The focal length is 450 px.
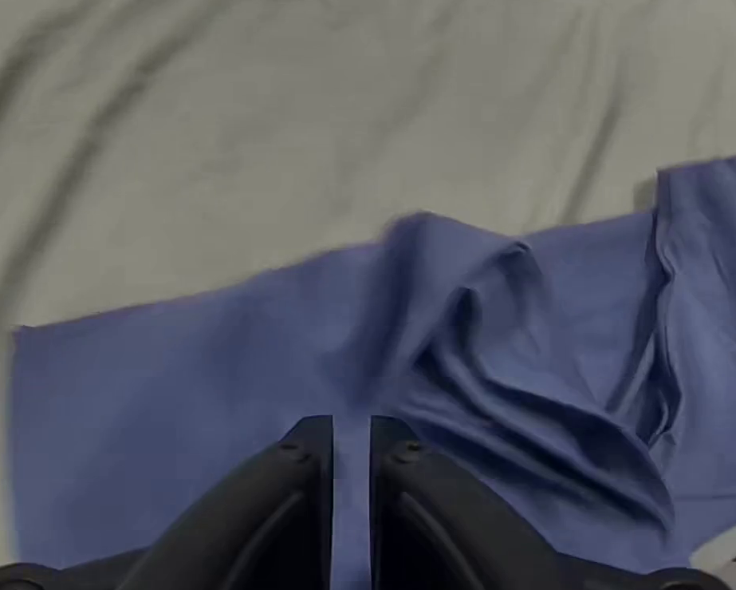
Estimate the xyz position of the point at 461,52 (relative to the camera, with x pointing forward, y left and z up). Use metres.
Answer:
(0.201, -0.048, 0.120)

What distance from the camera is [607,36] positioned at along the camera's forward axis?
0.208 meters

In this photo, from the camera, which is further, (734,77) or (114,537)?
(734,77)

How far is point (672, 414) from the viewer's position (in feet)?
0.517

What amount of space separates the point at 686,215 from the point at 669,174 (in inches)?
0.81

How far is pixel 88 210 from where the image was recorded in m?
0.177

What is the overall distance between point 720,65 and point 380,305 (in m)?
0.271

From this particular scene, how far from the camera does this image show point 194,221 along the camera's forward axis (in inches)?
7.00

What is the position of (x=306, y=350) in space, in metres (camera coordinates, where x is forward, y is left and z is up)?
(0.162, 0.022, -0.020)

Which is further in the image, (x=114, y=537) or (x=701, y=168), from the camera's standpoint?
(x=701, y=168)

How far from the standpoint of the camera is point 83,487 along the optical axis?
148mm

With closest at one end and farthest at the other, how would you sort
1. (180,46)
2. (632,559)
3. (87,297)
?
(632,559) < (87,297) < (180,46)

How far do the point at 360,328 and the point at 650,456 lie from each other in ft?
0.400

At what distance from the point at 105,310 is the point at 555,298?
7.26 inches

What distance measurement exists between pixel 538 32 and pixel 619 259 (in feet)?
0.428

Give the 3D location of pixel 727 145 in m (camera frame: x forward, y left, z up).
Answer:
(0.195, -0.207, 0.076)

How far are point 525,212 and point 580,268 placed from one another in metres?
0.034

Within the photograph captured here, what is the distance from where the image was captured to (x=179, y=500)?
150 millimetres

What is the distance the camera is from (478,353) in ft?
0.533

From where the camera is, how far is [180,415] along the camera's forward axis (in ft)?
0.519

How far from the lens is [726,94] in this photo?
0.670 feet

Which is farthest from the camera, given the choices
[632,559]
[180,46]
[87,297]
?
[180,46]

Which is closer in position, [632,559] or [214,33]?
[632,559]
